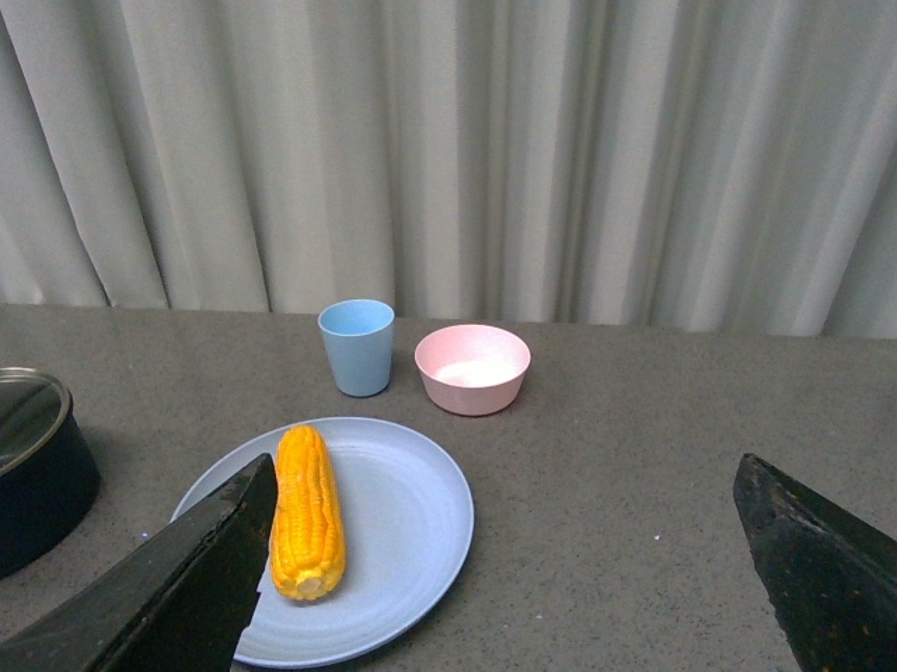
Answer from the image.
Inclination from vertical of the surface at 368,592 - 89 degrees
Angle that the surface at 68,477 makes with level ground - 88 degrees
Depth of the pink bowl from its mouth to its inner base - 4 centimeters
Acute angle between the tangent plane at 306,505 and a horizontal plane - 8 degrees
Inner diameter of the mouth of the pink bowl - 12 centimeters
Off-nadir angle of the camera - 60 degrees
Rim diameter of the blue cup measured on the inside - 7 centimeters
